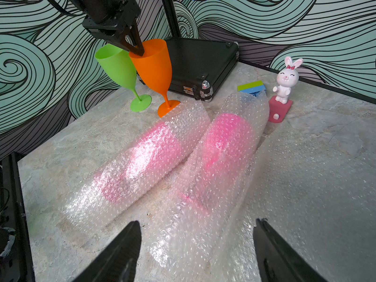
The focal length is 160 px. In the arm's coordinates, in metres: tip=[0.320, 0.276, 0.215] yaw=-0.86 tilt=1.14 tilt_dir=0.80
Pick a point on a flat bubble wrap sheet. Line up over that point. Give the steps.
Flat bubble wrap sheet: pixel (330, 195)
Going straight down, the gripper lands at: (216, 257)
Gap right in the picture ≈ 0.200 m
Gap up in the picture ≈ 0.080 m
Picture right, in the arm's axes = (cos(yaw), sin(yaw)) = (cos(-0.86), sin(-0.86)) = (0.652, -0.758)
Picture up, in the arm's axes = (-sin(yaw), cos(yaw)) = (0.758, 0.652)
Move = gap right × picture right + gap up × picture up = 0.200 × (0.652, -0.758) + 0.080 × (0.758, 0.652) = (0.191, -0.099) m
Target = tip + move = (0.320, 0.276) + (0.191, -0.099) = (0.511, 0.177) m
Length of the move = √(0.191² + (-0.099)²) = 0.215 m
Lined up before the move (within 0.02 m)? 0.215 ≥ 0.02, so no
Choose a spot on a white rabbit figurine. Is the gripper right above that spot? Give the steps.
White rabbit figurine: pixel (285, 80)
Going straight down, the gripper lands at: (216, 257)
Gap right in the picture ≈ 0.178 m
Gap up in the picture ≈ 0.291 m
Picture right, in the arm's axes = (cos(yaw), sin(yaw)) = (cos(-0.86), sin(-0.86)) = (0.652, -0.758)
Picture up, in the arm's axes = (-sin(yaw), cos(yaw)) = (0.758, 0.652)
Move = gap right × picture right + gap up × picture up = 0.178 × (0.652, -0.758) + 0.291 × (0.758, 0.652) = (0.337, 0.055) m
Target = tip + move = (0.320, 0.276) + (0.337, 0.055) = (0.657, 0.331) m
Length of the move = √(0.337² + 0.055²) = 0.341 m
Lined up (within 0.02 m)? 0.341 ≥ 0.02, so no
